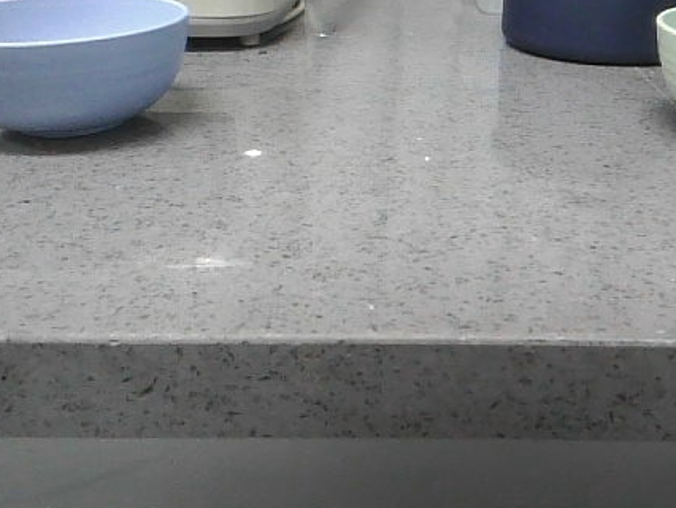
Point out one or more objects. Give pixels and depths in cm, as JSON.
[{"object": "blue bowl", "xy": [29, 64], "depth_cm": 35.6}]
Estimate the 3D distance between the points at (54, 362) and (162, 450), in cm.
5.8
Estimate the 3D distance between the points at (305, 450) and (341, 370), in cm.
5.4
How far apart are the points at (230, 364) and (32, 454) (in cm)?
9.8
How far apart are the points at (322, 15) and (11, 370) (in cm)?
72.4
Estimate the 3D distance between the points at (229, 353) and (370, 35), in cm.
69.0
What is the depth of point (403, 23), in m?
0.844
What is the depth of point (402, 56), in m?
0.855
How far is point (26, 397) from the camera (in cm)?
25.2
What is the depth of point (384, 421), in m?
0.255
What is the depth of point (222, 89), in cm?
58.5
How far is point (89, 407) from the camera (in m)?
0.253
